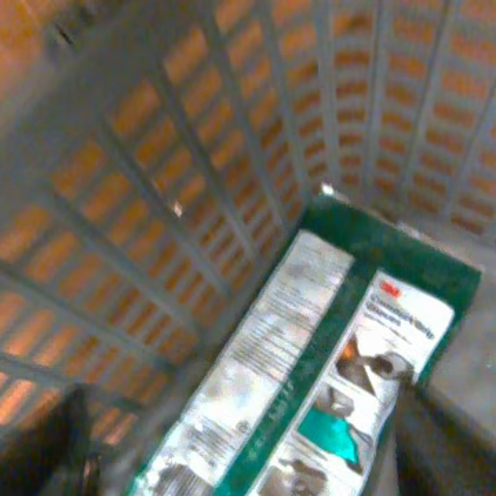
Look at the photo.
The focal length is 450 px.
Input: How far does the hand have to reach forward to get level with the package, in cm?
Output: 19.9 cm
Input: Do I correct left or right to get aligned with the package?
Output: right
